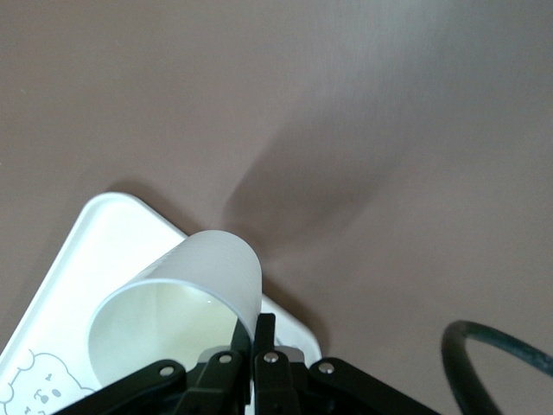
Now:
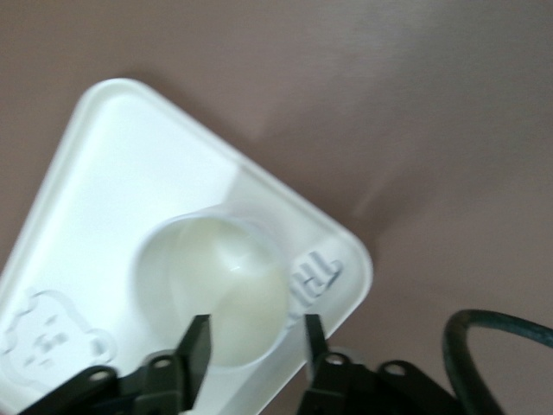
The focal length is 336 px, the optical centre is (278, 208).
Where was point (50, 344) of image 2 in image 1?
[45, 398]
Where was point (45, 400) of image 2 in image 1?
on the gripper
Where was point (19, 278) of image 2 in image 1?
[20, 343]
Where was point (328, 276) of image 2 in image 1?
hidden
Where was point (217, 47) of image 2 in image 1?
[193, 172]
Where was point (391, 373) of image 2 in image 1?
on the gripper
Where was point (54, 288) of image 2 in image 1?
[50, 352]
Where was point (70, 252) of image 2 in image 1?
[66, 324]
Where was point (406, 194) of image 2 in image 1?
[345, 295]
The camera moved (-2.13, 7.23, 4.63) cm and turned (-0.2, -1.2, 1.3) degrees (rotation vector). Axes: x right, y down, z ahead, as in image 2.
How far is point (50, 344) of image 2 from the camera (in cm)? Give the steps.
Same point in image 1: (45, 398)
Lens distortion: small
Without the rotation = (45, 398) rotated by (0.2, 1.2, -1.3) degrees = (60, 399)
Disparity in y = 399 - 344 = 55 px
Pixels from centre = 399 - 208 = 191 px
Depth = (focal length × move down - pixels from centre × move ahead) / disparity = (336 × 7.23 - 191 × 4.63) / 55 = (2429.28 - 884.33) / 55 = 1544.95 / 55 = 28.1 cm
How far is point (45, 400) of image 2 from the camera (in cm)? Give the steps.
Same point in image 1: it moves with the camera, so can't triangulate
Estimated depth ≈ 9.6 cm
